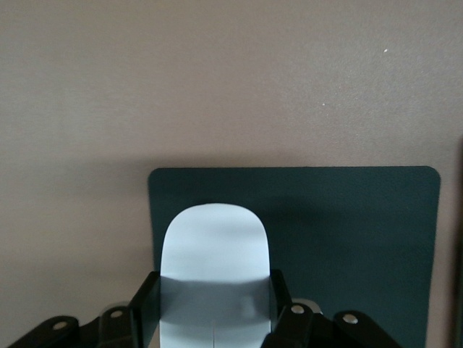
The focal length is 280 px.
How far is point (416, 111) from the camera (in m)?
0.18
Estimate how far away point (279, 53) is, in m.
0.18
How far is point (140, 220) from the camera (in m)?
0.22
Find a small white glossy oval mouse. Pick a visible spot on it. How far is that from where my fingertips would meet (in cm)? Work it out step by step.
Where the fingertips would meet: pixel (216, 283), depth ≈ 16.4 cm
Small white glossy oval mouse: pixel (215, 272), depth ≈ 14.6 cm
Ahead = object depth - fingertip depth = 14.6 - 16.4 = -1.8 cm
Right of the fingertips ≈ 0.1 cm
Down from the fingertips ≈ -1.3 cm
Distance = √(ahead² + right² + down²) = √((-1.8)² + 0.1² + (-1.3)²) = 2.2 cm
